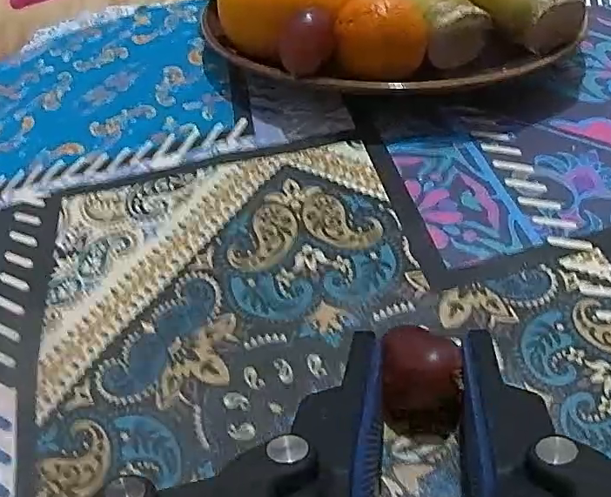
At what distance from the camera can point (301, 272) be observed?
0.158m

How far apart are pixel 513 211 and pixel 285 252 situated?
75 millimetres

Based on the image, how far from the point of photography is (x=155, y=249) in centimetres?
17.0

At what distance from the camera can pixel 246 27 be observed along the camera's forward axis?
0.203 metres

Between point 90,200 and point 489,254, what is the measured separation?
5.59 inches

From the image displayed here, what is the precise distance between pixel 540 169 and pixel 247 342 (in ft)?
0.393

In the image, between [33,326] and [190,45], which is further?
[190,45]

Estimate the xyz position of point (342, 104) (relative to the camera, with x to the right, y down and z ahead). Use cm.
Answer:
(1.4, -5.9, 21.5)

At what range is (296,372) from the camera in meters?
0.136

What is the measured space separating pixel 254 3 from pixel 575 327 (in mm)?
166

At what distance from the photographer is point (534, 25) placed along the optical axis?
0.606 ft

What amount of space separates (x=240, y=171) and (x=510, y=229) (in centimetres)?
9.6

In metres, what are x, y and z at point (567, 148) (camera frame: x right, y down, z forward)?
(0.100, -0.038, 0.186)

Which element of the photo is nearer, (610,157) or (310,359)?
(310,359)

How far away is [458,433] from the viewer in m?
0.118

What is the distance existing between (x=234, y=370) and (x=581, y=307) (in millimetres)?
98

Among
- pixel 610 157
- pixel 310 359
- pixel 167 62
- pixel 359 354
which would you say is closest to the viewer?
pixel 359 354

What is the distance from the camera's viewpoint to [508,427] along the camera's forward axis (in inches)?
3.30

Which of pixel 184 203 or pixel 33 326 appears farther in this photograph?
pixel 184 203

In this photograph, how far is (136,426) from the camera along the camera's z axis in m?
0.129

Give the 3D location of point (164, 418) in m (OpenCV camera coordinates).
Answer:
(-0.038, 0.043, 0.130)

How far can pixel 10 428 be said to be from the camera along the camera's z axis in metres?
0.129

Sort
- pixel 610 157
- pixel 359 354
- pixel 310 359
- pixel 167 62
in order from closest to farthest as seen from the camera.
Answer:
pixel 359 354 → pixel 310 359 → pixel 610 157 → pixel 167 62
